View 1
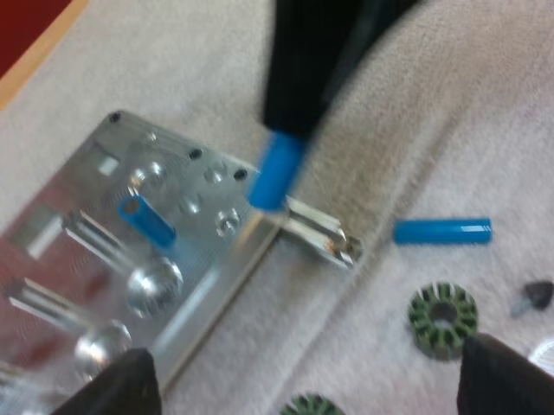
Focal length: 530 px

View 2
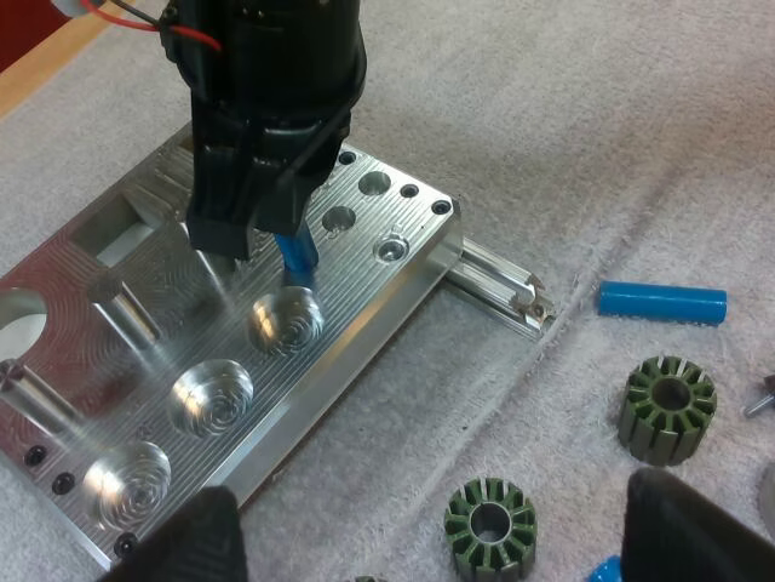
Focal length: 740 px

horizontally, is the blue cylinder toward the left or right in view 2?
right
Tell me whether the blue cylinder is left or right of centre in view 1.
right
